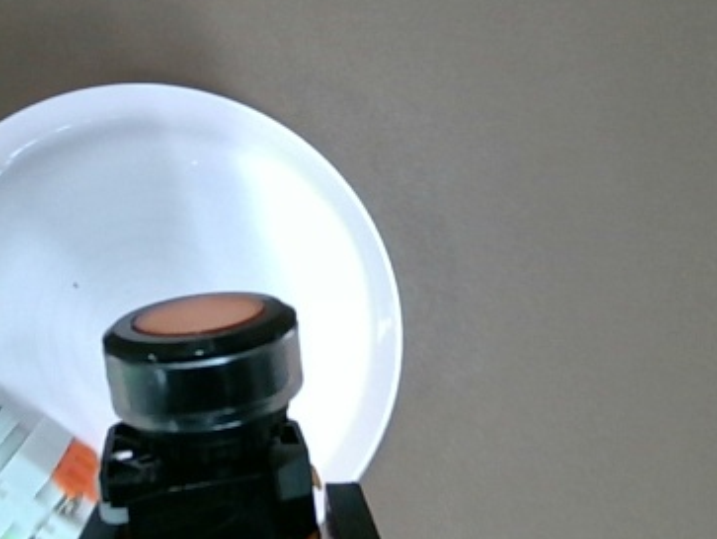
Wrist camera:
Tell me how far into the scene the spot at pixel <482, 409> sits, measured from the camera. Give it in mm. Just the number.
311
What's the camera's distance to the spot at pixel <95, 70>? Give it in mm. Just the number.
266
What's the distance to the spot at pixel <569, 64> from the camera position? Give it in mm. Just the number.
295
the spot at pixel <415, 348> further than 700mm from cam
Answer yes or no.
no
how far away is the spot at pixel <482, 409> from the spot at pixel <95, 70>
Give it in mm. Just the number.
197
